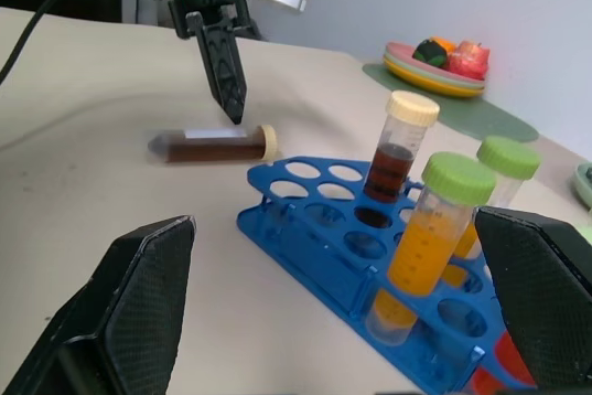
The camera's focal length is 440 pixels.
- Would you say the green cap at x=463, y=182 is wider than 0.05 metres?
A) No B) Yes
- A) No
- Which object has the greater depth, the green cap at x=463, y=182 or the blue rack?
A) the green cap B) the blue rack
- B) the blue rack
